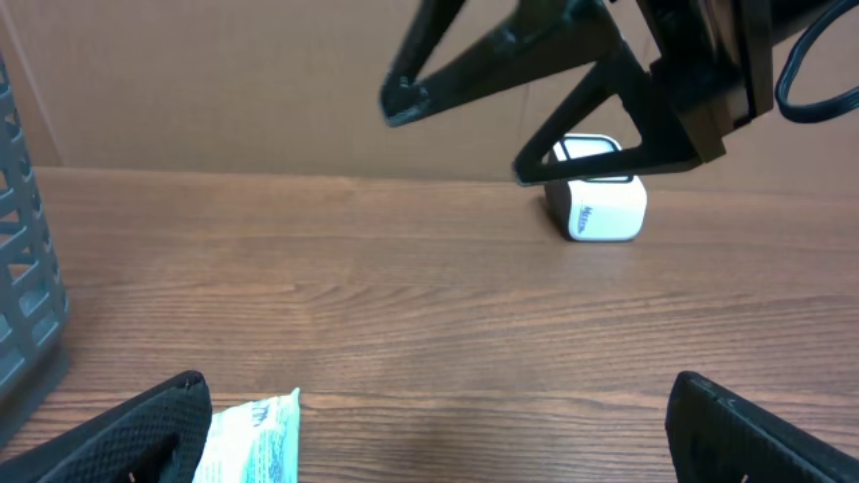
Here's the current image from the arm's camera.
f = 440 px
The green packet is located 17.9 cm from the end effector's fingertips.
